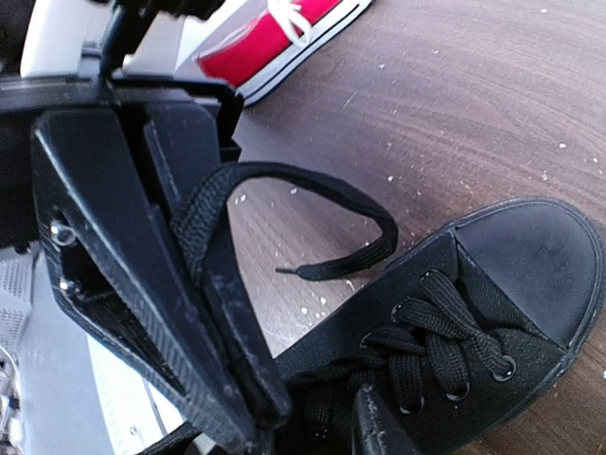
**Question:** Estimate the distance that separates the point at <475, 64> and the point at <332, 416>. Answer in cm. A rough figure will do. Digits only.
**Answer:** 24

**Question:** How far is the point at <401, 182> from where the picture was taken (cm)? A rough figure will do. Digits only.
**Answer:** 19

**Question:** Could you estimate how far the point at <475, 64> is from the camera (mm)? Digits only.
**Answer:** 194

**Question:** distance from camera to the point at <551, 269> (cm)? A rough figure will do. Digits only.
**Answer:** 9

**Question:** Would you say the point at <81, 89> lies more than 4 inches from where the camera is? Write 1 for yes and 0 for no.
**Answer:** 0

